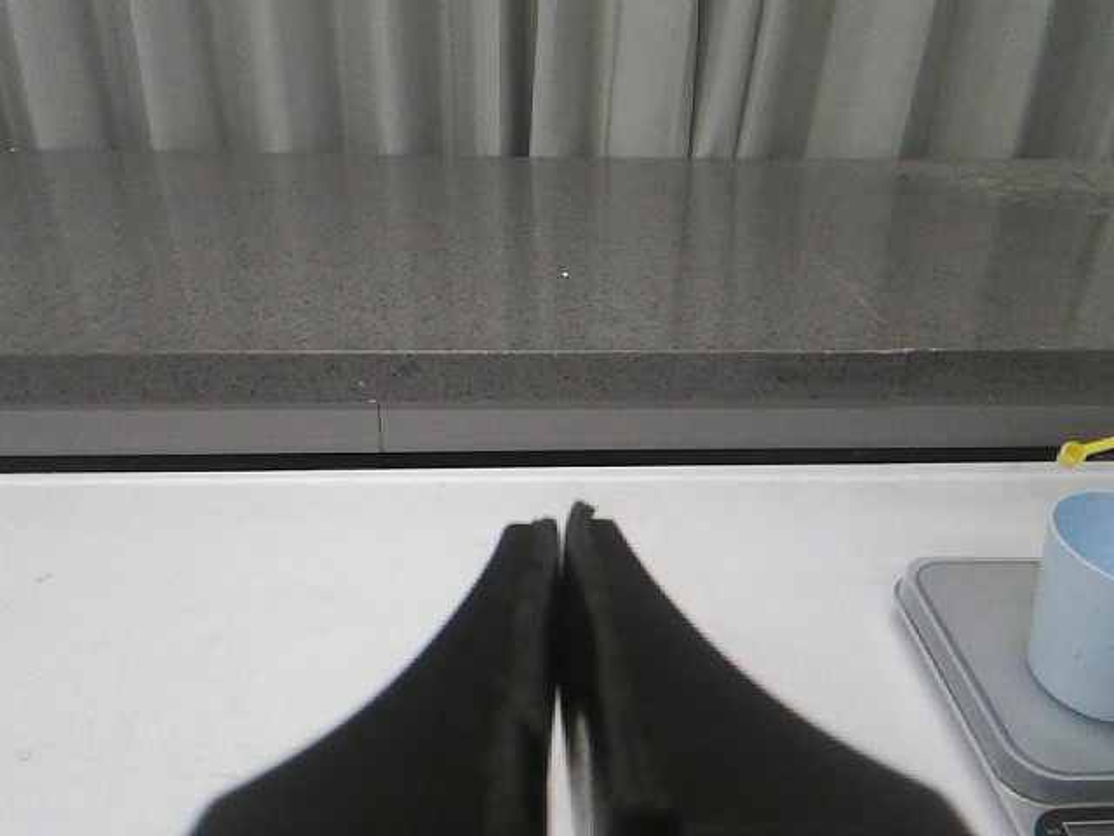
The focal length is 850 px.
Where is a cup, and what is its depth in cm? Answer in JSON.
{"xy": [1073, 608], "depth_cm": 37.1}
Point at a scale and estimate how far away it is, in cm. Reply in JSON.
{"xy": [1046, 756], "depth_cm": 36.6}
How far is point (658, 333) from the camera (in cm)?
61.8
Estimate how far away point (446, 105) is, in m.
1.143
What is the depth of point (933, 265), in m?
0.764
